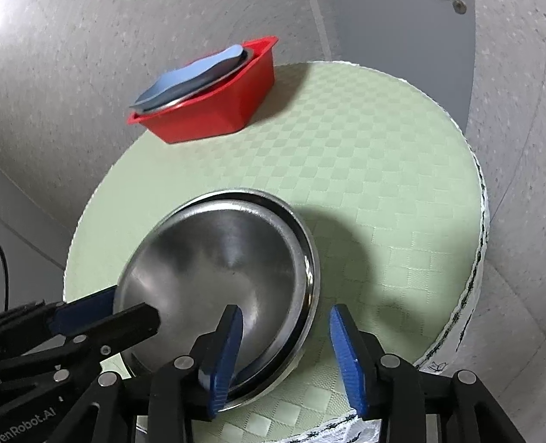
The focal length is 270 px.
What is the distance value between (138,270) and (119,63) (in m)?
1.27

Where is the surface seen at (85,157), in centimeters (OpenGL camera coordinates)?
(-101.4, 37.1, -117.7)

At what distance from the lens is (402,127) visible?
0.26m

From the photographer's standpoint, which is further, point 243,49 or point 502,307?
point 502,307

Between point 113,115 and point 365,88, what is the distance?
1.27m

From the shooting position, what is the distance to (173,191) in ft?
1.07

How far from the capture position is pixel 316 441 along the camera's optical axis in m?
0.13

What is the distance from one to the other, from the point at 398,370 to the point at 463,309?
125mm

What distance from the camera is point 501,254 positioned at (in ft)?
2.79

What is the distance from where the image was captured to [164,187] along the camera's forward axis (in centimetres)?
34.1

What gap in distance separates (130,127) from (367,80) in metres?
1.24

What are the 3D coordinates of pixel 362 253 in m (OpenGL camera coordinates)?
(0.067, -0.024, -0.193)

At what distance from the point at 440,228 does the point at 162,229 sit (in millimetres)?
216

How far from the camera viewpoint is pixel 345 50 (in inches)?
48.51

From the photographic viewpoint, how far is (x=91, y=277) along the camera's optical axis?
297mm

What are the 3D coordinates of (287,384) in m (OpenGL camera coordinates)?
(0.009, -0.106, -0.152)

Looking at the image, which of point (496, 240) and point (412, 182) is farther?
point (496, 240)

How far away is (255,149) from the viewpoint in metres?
0.32

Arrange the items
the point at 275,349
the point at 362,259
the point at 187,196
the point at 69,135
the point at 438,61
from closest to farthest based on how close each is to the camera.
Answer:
the point at 275,349
the point at 362,259
the point at 187,196
the point at 438,61
the point at 69,135

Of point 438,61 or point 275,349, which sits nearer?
point 275,349

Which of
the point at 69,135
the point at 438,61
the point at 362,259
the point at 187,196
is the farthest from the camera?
the point at 69,135

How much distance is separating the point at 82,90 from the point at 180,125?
1.12 metres

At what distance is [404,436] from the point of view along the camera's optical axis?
4.2 centimetres
